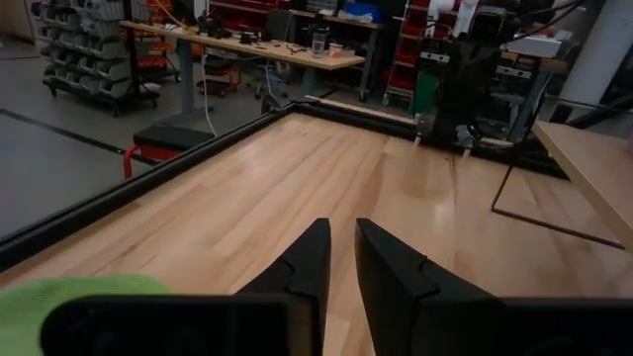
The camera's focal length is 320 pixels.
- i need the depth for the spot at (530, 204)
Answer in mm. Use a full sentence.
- Seen from the camera, the spot at (530, 204) lies at a depth of 536 millimetres.
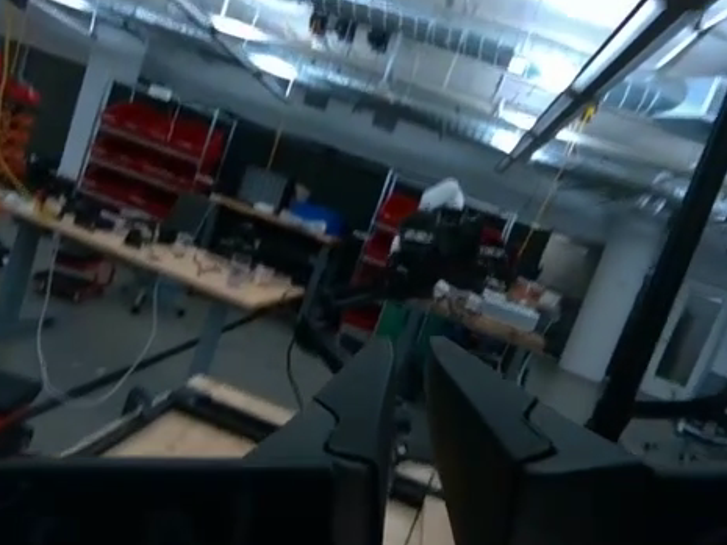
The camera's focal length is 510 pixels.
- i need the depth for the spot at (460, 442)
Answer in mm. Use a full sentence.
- Seen from the camera, the spot at (460, 442) lies at a depth of 82 millimetres.
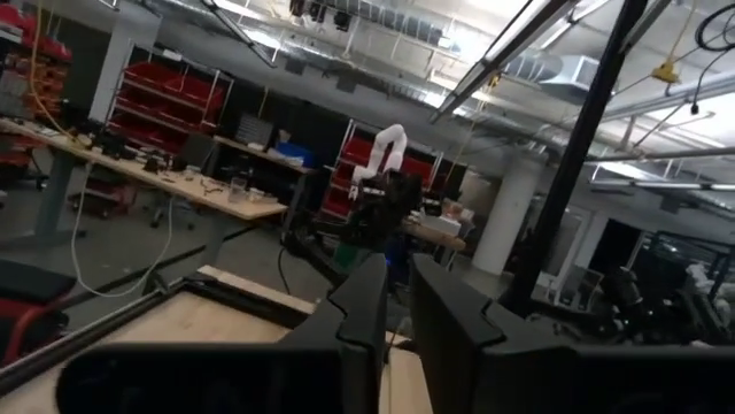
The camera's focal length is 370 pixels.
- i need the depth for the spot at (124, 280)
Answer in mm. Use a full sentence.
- Seen from the camera, the spot at (124, 280) lies at a depth of 2256 millimetres.
